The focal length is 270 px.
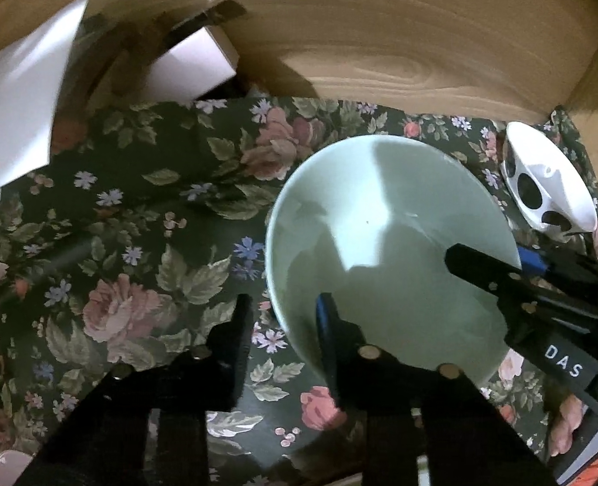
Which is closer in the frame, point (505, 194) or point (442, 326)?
point (442, 326)

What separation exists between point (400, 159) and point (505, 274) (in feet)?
0.297

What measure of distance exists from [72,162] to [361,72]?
8.81 inches

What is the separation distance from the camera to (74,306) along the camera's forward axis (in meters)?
0.131

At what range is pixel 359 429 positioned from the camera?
0.394 ft

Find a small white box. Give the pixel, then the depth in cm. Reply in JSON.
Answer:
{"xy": [194, 66], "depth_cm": 10.8}

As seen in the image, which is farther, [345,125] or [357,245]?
[345,125]

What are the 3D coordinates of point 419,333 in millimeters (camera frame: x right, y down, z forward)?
(73, 54, 142)

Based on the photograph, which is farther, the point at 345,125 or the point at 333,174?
the point at 345,125

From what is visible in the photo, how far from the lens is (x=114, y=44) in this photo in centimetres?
9.8

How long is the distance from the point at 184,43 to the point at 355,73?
0.154 m

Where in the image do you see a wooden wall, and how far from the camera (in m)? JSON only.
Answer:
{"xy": [371, 41], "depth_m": 0.165}

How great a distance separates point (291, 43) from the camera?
0.164 metres

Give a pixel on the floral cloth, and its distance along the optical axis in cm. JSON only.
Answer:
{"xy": [131, 258], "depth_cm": 15.1}

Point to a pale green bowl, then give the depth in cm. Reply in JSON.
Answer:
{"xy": [390, 253], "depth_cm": 16.8}

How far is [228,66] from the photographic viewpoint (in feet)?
0.376

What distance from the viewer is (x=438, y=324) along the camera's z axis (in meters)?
0.141

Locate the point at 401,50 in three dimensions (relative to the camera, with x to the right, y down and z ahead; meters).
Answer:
(0.090, -0.162, 0.173)

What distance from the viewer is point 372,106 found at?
0.205 meters

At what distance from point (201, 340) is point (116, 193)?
0.093m

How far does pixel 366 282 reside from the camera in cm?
15.8
